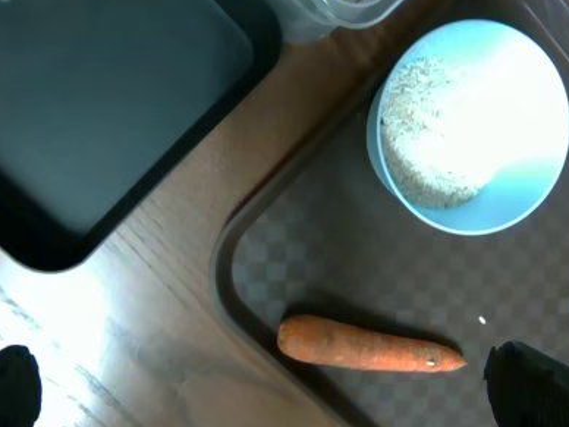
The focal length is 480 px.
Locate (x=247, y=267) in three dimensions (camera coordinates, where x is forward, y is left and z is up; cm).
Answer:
(30.0, 2.4, -3.4)

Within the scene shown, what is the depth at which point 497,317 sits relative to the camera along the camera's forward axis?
34.2cm

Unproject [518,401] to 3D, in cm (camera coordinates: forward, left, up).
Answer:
(8.9, -4.2, -3.4)

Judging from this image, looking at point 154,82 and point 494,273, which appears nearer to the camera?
point 154,82

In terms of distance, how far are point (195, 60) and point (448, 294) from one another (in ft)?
0.739

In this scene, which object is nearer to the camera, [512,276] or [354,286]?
[354,286]

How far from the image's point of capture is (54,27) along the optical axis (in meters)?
0.259

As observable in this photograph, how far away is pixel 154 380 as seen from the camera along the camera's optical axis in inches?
11.74

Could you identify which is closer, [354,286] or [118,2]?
[118,2]

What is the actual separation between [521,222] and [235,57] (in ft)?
0.736

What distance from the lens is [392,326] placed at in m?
0.325

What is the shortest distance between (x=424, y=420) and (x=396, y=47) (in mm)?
254

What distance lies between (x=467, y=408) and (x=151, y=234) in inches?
9.89

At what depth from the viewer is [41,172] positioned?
266 millimetres

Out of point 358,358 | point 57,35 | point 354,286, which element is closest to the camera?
point 57,35

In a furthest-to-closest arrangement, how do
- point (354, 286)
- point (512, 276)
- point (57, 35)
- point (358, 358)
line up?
point (512, 276)
point (354, 286)
point (358, 358)
point (57, 35)

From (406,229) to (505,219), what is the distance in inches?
2.34

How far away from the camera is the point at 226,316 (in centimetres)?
29.7

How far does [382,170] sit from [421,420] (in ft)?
0.607

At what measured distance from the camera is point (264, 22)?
272mm

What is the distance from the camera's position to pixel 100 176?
27.3 cm

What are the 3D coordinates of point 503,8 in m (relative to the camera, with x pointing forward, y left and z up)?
(0.319, -0.145, 0.137)

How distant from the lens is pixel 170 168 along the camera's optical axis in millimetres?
283
